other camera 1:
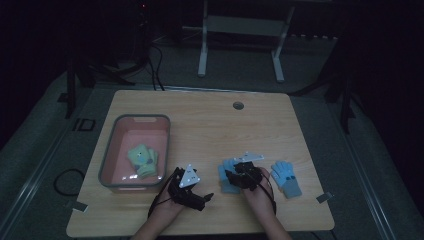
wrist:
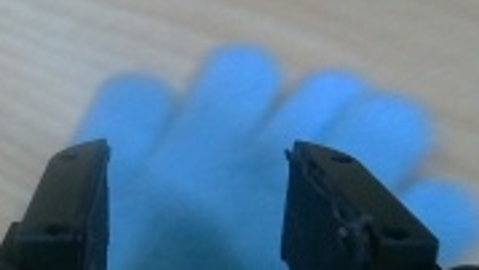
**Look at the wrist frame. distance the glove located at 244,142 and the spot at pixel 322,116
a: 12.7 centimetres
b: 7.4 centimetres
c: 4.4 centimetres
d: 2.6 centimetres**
d

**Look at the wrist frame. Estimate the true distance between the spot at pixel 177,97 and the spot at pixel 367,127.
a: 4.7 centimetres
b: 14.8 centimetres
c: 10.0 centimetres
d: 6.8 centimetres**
a

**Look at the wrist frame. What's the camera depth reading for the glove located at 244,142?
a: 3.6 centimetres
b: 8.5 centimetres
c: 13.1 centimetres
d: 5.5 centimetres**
c

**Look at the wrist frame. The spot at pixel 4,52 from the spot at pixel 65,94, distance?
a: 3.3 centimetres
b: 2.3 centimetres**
b

